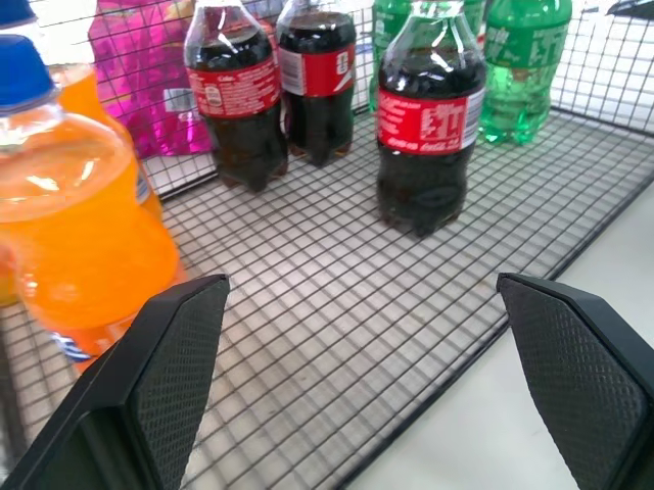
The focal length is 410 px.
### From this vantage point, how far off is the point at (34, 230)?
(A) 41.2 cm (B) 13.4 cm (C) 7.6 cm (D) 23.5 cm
(B)

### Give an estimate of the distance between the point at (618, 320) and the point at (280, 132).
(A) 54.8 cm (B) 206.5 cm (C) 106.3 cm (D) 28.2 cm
(D)

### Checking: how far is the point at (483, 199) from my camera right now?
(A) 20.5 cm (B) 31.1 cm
(B)

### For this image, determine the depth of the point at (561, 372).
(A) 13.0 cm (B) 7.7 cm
(B)

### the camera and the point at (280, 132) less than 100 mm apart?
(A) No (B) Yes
(A)

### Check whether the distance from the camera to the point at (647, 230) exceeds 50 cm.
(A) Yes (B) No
(B)

